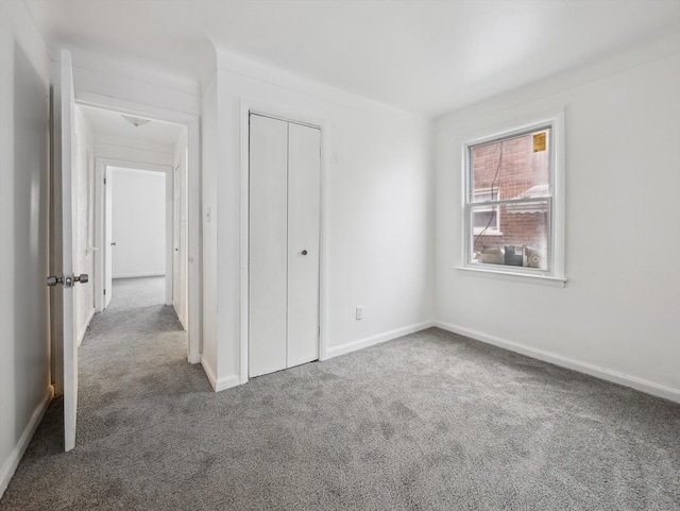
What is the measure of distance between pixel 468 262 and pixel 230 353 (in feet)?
8.50

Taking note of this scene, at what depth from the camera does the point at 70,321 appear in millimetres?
1666

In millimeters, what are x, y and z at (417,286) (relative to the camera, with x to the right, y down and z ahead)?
(880, 352, 3725)

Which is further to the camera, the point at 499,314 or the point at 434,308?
the point at 434,308

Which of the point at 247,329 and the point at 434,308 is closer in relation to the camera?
the point at 247,329

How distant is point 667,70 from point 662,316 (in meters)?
1.68

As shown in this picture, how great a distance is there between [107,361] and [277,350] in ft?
5.12

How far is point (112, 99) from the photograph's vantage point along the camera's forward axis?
2.43 m

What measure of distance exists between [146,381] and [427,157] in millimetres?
3488

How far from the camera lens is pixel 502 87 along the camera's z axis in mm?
2980

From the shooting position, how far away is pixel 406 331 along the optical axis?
3.60m

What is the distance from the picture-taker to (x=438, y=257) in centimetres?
386

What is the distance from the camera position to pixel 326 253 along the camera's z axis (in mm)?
2924

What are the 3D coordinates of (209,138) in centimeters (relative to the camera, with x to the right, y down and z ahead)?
(-102, -91, 255)

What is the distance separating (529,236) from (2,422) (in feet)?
12.4

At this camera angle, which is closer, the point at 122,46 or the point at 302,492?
the point at 302,492

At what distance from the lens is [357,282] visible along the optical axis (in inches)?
126

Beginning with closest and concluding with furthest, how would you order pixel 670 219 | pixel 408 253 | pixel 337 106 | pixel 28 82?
pixel 28 82 < pixel 670 219 < pixel 337 106 < pixel 408 253

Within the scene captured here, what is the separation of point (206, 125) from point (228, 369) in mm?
1928

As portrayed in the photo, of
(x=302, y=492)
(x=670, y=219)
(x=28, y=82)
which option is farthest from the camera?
(x=670, y=219)

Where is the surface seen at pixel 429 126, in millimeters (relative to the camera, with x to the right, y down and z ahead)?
(1032, -1477, 3746)

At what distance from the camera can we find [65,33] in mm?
2129

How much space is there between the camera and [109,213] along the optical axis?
17.6ft
